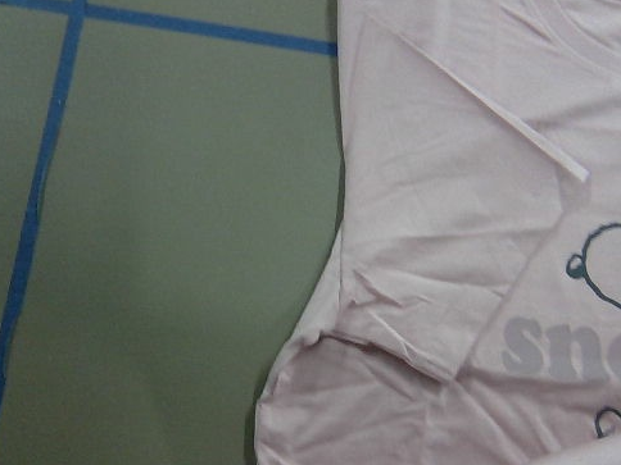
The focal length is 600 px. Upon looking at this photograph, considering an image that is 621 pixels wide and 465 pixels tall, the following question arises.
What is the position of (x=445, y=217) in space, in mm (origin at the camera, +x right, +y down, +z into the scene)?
(87, -10, 388)

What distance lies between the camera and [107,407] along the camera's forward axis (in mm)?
339

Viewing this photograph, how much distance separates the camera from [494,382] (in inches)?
14.30

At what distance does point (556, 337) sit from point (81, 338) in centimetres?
29.1

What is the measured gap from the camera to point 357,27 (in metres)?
0.413

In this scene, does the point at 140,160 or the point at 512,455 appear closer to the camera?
the point at 512,455

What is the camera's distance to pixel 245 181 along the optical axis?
0.381 meters

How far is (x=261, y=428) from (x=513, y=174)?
23.0cm

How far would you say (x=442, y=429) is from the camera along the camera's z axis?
1.160 feet

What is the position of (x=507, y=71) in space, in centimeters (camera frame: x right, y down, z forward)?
(13.5, -11.0, 41.9)

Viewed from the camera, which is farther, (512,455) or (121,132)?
(121,132)

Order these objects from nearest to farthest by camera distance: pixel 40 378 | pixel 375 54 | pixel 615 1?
1. pixel 40 378
2. pixel 375 54
3. pixel 615 1

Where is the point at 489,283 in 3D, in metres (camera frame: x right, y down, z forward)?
(0.113, 0.033, 0.379)

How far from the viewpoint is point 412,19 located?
42.1 cm

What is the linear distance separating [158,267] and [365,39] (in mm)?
205

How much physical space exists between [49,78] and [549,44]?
0.339 meters

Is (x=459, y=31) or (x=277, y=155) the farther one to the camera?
(x=459, y=31)

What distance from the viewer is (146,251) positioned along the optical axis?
14.33 inches

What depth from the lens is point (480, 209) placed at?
39.1cm

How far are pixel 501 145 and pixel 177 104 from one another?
215 mm

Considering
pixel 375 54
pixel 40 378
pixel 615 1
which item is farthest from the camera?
pixel 615 1

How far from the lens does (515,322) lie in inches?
14.76

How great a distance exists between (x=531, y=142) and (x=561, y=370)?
0.494 ft
